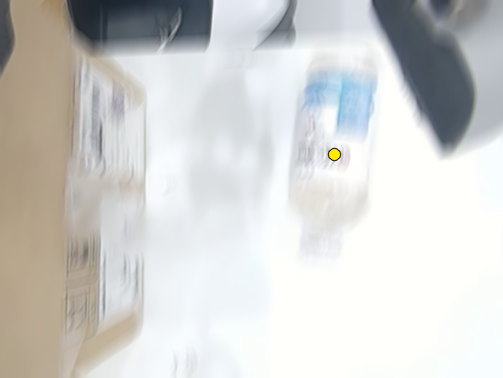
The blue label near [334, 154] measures 6 centimetres across.
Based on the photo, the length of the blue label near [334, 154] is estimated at 9 centimetres.
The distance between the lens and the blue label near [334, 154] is 35 centimetres.
